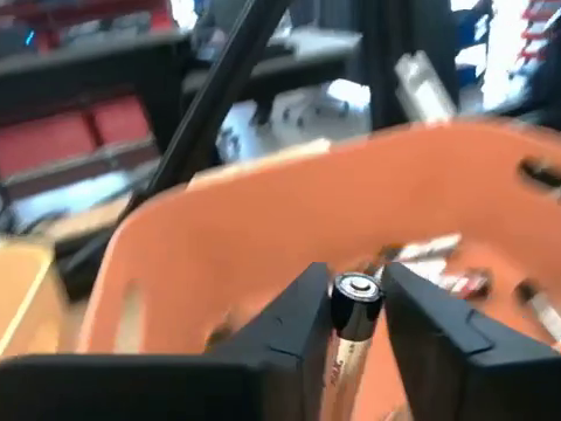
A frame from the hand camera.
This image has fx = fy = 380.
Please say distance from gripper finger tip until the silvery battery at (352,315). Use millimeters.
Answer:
21 millimeters
